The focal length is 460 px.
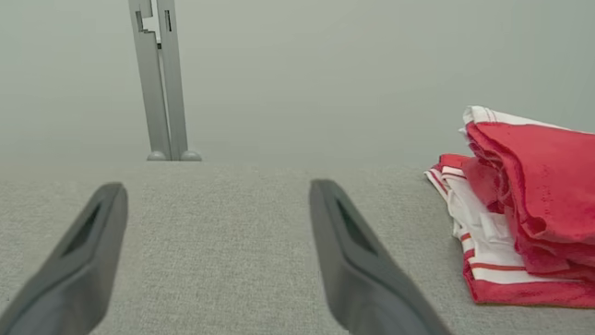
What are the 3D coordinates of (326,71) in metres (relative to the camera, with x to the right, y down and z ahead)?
(0.046, -0.162, 0.797)

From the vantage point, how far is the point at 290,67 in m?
0.79

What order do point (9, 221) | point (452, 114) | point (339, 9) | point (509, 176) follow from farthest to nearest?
point (452, 114) > point (339, 9) > point (9, 221) > point (509, 176)

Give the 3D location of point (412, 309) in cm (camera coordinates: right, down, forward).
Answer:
(1.8, 2.2, 7.7)

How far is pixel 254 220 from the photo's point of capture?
39.4 cm

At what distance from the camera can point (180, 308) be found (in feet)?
0.97

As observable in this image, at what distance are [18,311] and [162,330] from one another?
230 mm

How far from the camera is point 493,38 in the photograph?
78.4 centimetres

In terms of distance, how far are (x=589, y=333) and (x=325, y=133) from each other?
0.58 meters

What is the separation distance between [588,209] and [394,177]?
0.18 m

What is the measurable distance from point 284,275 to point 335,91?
531mm

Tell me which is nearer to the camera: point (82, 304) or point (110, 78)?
point (82, 304)

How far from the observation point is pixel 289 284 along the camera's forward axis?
1.060 feet

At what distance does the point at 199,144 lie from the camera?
2.803ft

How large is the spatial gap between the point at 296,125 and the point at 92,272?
0.77m

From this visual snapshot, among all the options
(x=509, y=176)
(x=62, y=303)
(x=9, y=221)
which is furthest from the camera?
(x=9, y=221)

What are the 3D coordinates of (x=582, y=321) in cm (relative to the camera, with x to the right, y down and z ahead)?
(17.1, 9.4, 31.6)

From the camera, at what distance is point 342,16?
75.9 centimetres

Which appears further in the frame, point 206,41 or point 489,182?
point 206,41

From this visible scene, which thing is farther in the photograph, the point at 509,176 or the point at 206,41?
the point at 206,41

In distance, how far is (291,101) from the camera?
2.691 feet

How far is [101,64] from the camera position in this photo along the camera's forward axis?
77.7 centimetres

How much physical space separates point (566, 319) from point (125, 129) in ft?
2.40
